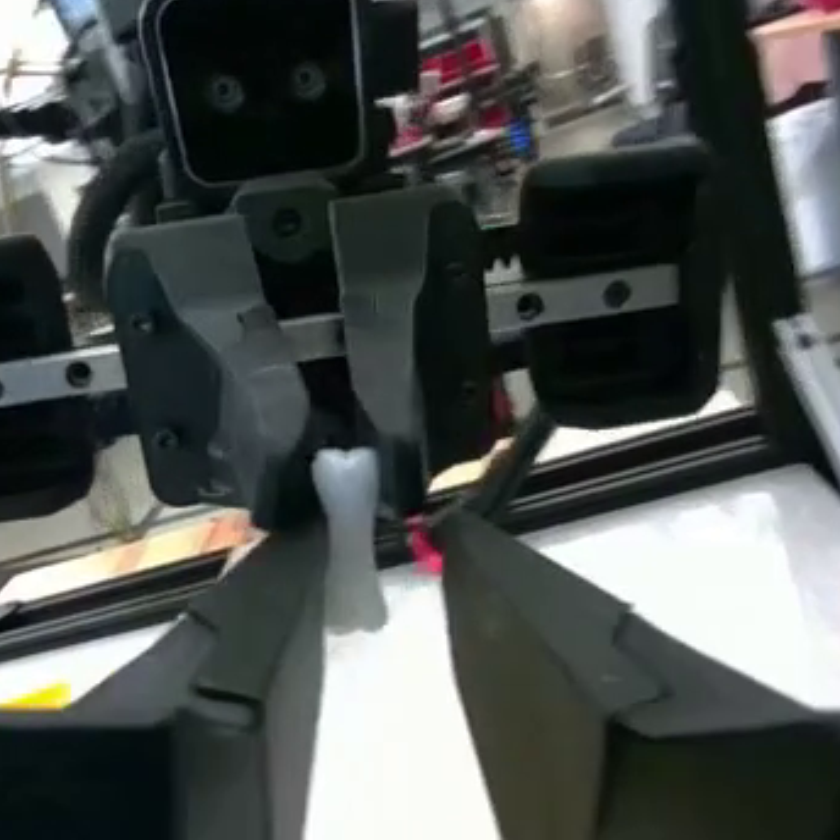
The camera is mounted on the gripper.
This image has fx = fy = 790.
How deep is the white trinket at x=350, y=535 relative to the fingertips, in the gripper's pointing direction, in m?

0.007

